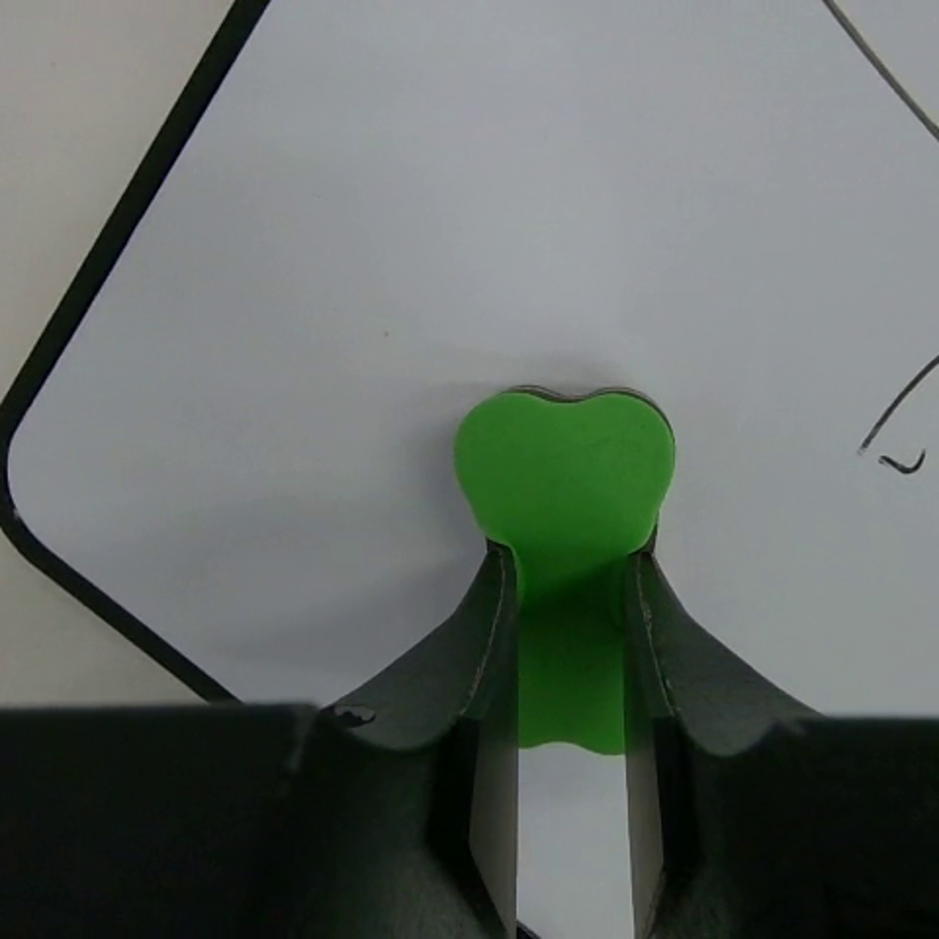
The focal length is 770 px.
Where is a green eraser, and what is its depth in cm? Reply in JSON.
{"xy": [566, 478], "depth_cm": 13.8}
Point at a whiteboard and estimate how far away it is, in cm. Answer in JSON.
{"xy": [887, 243], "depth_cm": 14.6}
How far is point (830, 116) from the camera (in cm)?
14.1
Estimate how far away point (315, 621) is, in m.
0.17
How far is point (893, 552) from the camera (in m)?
0.16
